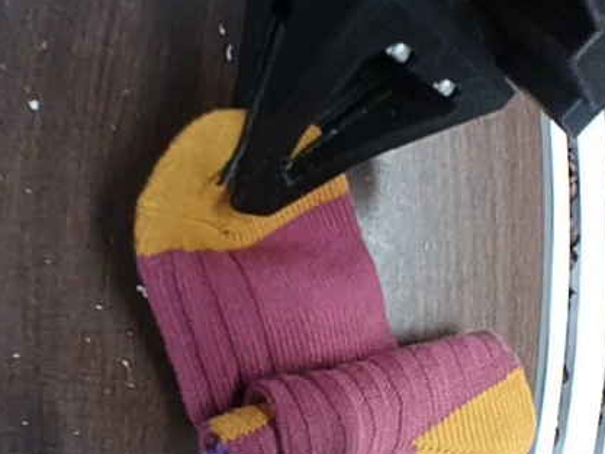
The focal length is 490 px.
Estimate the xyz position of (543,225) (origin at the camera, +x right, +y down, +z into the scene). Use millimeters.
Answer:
(101, -1, 189)

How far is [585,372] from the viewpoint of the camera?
188 mm

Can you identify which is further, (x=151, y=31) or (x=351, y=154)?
(x=151, y=31)

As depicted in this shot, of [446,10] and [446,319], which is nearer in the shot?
[446,10]

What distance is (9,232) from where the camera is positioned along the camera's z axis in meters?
0.136

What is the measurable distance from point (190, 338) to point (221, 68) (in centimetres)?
9.0

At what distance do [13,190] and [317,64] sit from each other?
0.108 meters

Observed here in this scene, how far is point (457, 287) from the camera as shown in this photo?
17.5cm

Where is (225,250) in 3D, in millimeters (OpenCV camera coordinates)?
(-23, 7, 142)

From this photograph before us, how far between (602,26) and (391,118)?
2.55 inches

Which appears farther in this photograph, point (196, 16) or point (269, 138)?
point (196, 16)

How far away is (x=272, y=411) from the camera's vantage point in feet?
0.406

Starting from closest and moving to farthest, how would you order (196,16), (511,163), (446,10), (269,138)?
(446,10) < (269,138) < (196,16) < (511,163)

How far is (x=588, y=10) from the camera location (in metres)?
0.062

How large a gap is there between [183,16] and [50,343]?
0.119m

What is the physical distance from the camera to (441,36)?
0.089 meters

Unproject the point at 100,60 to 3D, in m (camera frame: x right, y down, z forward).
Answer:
(-0.068, -0.057, 0.150)

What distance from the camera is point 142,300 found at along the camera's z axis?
0.146 meters

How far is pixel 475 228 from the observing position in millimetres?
179

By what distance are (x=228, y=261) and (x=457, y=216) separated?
8.9 centimetres

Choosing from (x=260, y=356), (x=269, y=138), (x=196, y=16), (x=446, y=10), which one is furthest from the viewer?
(x=196, y=16)

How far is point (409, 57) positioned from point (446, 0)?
0.67 inches

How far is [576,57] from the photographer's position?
7.0 centimetres
